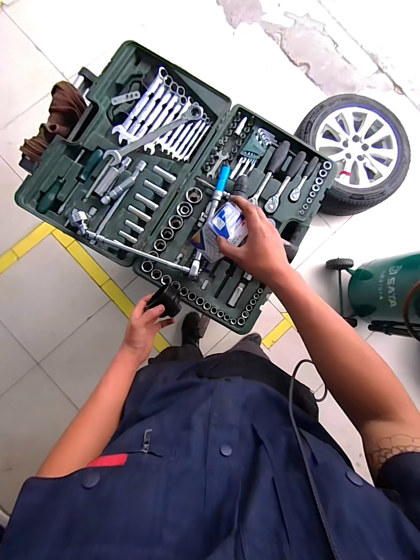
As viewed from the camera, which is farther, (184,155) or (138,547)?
(184,155)

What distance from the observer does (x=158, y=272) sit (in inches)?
25.32

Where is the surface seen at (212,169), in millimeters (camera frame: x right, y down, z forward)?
(8, -300, 688)

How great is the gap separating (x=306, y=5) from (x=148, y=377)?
7.969 ft

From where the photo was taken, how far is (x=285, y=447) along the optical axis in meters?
0.30

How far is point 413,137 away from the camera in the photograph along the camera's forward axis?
176.3 cm

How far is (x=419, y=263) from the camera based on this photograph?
1.04 metres

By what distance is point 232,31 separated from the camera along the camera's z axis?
1.63 m

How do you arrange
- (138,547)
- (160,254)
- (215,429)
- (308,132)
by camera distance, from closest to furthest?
(138,547)
(215,429)
(160,254)
(308,132)

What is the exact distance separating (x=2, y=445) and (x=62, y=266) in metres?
1.03

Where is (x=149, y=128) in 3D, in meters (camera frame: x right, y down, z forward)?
(-0.163, -0.408, 0.681)

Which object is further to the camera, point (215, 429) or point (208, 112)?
point (208, 112)

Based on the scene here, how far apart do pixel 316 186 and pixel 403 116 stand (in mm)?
1672

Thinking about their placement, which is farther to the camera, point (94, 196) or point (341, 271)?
point (341, 271)

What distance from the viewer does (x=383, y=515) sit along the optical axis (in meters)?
0.21

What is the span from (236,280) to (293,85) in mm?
1643

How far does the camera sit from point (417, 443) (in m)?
0.28

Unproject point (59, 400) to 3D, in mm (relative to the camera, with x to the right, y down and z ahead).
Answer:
(-848, 681, 1425)

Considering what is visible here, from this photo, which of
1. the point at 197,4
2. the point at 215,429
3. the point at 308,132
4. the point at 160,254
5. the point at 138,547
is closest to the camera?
the point at 138,547

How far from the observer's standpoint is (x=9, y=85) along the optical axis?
1.48m

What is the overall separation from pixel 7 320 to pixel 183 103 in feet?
4.71

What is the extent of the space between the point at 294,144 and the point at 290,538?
0.77m

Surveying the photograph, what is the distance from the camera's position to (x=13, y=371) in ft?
4.62
